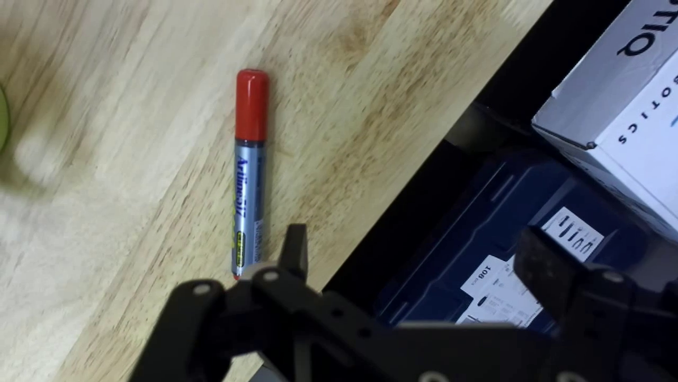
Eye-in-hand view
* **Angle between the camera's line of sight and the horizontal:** 66 deg
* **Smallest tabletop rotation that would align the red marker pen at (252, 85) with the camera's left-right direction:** 83 deg
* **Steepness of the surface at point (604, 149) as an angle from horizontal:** 2 deg
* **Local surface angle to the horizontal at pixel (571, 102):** 89 deg
